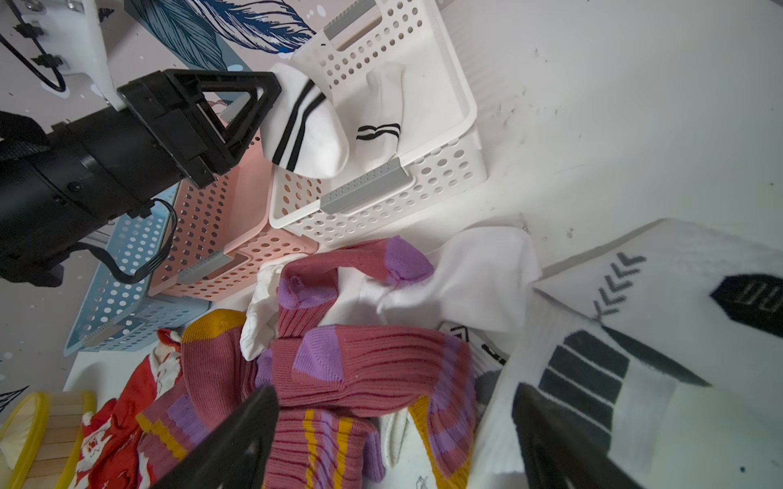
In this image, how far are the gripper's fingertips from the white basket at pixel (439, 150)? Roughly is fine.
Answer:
Approximately 16 centimetres
